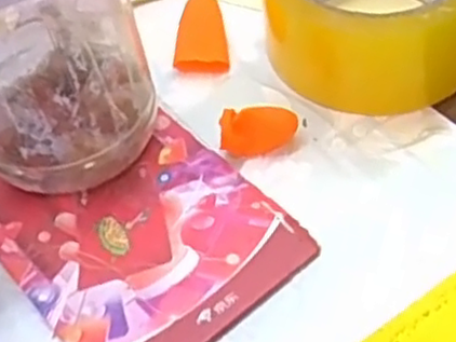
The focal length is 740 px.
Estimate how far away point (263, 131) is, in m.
0.30
